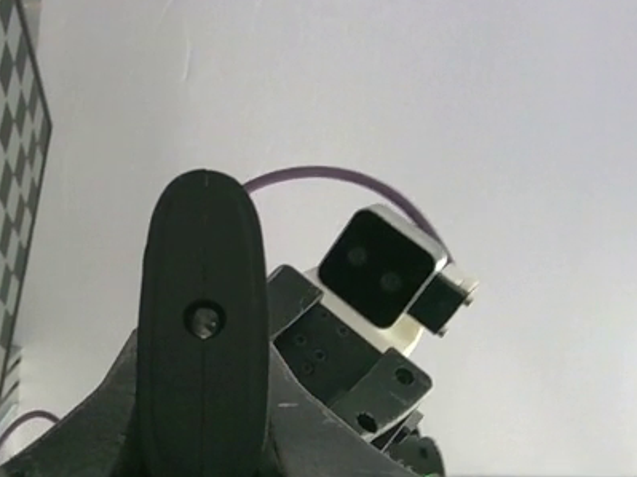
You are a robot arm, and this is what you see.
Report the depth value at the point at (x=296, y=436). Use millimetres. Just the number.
88
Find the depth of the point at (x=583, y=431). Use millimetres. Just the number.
927
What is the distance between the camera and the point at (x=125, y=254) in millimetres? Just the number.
793
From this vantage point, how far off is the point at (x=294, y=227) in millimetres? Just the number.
830
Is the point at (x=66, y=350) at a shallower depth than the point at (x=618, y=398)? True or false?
True.
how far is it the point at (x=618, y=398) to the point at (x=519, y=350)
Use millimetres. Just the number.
146
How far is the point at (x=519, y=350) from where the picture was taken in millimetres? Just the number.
898
